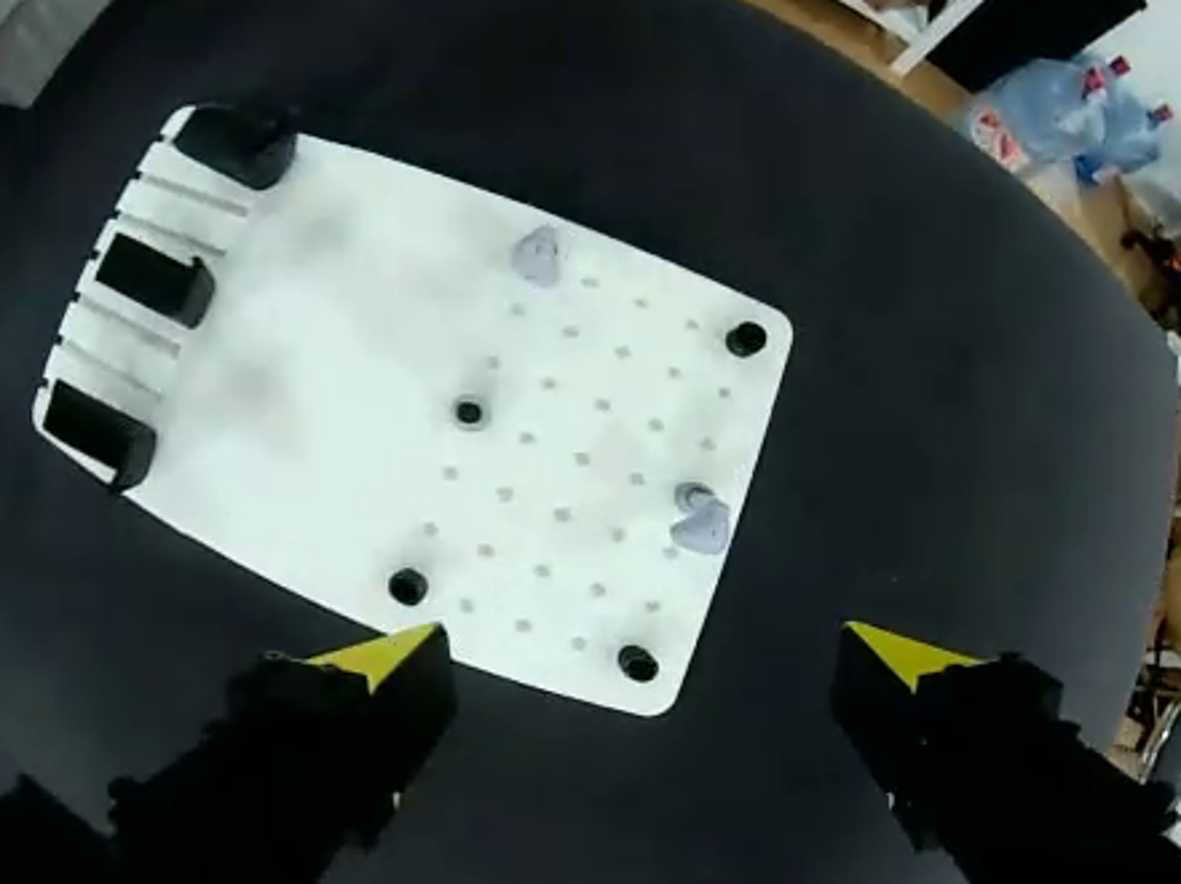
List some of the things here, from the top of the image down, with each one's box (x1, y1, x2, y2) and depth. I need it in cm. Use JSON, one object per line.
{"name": "clear plastic water bottle", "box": [959, 59, 1109, 171], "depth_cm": 97.5}
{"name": "white perforated board", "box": [43, 110, 793, 715], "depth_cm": 17.5}
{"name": "gray plastic piece", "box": [511, 225, 560, 289], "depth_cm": 16.0}
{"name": "gray plastic piece", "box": [670, 485, 731, 555], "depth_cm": 16.1}

